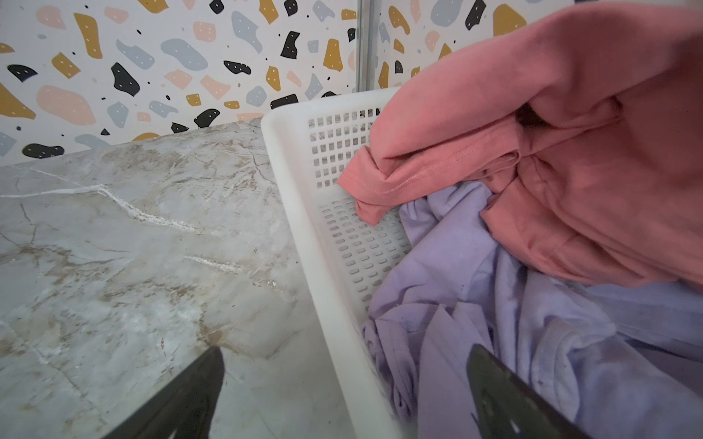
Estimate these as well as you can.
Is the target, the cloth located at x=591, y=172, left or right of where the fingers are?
right

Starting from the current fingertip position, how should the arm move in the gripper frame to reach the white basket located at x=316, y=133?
30 mm to the left / 42 mm up / 222 mm forward

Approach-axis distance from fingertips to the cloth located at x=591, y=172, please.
83 mm

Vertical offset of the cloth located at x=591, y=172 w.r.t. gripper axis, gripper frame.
42 mm up

